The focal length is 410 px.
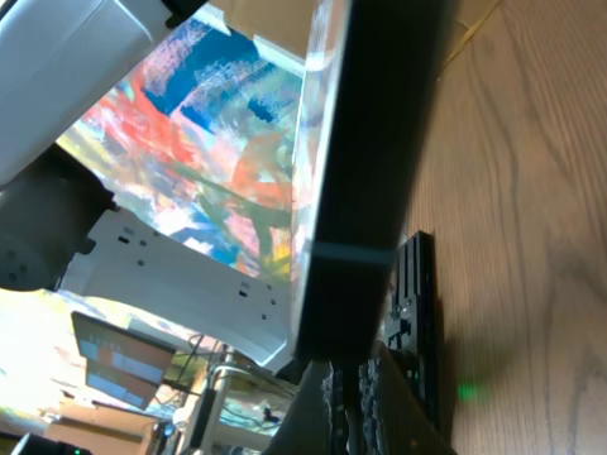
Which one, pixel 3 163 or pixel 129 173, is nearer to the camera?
pixel 3 163

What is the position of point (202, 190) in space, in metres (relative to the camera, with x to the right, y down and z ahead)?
(-0.266, -0.100, 1.127)

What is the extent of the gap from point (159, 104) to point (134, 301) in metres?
0.71

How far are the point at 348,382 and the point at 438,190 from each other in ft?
1.79

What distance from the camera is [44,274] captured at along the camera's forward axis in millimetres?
302

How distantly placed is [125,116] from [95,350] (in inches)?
48.14

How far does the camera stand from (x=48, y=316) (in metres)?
1.89

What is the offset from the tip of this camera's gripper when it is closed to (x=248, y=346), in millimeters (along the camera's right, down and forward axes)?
(-56, 71, 273)

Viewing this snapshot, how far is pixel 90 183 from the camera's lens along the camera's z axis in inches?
13.57

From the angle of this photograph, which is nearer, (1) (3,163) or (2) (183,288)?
(1) (3,163)

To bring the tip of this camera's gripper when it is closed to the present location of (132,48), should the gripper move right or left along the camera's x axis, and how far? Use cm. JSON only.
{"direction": "left", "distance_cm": 9.4}

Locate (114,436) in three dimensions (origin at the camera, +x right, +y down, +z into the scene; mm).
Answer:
(-1423, 1585, 3225)

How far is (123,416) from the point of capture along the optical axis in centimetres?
288.1

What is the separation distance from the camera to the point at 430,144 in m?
0.66

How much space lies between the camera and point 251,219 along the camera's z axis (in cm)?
118.3

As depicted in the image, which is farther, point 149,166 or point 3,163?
point 149,166

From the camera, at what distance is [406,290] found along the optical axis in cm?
51.2

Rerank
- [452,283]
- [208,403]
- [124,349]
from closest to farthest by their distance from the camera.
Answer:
1. [452,283]
2. [208,403]
3. [124,349]

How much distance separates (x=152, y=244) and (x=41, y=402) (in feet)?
10.91

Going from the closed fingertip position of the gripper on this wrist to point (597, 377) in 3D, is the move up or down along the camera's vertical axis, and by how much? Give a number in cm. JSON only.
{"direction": "down", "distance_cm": 7.0}

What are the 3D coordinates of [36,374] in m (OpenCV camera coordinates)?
(-1.551, 0.859, 2.519)

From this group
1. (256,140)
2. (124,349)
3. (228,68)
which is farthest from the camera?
(124,349)

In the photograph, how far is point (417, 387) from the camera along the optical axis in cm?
41.3

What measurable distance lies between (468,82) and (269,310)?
0.48 metres

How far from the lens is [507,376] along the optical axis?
340mm

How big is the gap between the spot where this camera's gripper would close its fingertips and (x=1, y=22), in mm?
238

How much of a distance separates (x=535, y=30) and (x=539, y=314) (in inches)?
14.90
